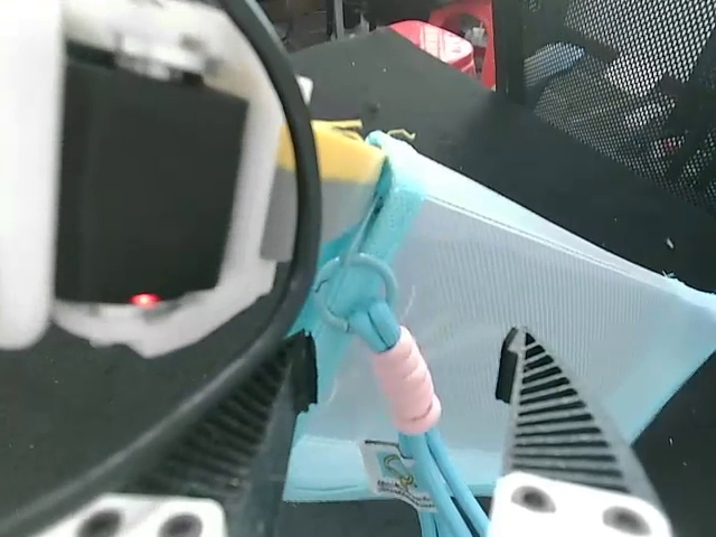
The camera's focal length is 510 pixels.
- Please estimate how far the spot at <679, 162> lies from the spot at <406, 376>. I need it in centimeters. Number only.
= 41.8
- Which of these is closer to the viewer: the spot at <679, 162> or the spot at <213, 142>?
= spot at <213, 142>
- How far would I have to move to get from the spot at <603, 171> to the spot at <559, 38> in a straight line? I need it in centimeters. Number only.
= 13.2
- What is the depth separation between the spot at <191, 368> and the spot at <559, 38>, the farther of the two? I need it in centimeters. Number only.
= 14.5
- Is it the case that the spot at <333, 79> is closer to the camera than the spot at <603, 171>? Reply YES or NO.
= NO
